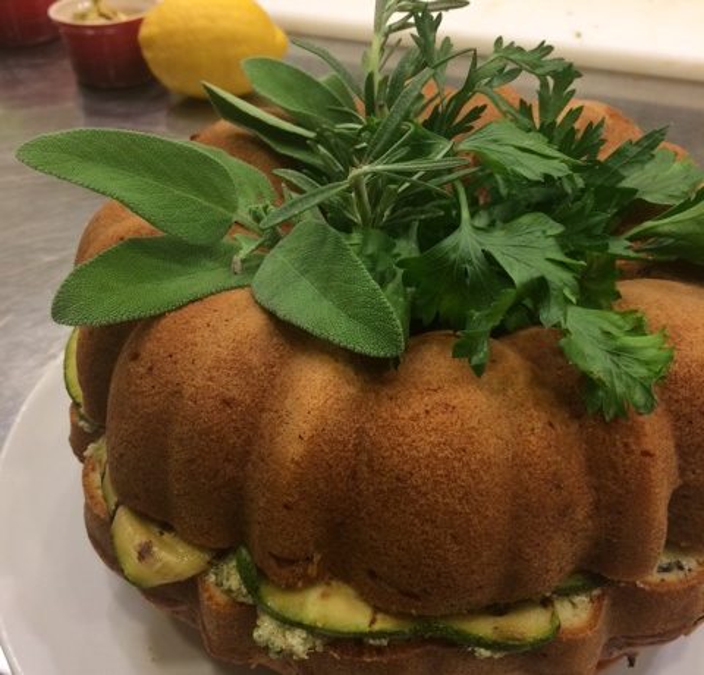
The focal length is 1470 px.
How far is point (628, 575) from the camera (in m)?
0.431
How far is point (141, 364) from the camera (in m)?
0.434
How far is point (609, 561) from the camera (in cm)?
42.8
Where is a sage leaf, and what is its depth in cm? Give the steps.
Pixel: (144, 176)
Endpoints: (30, 141), (235, 212)
Span in pixels = √((235 - 30)² + (212 - 141)²) = 217 px
Physical span ≈ 6.3 cm
Depth = focal length · physical span / span in pixels = 1470 · 6.3 / 217 = 42.7 cm
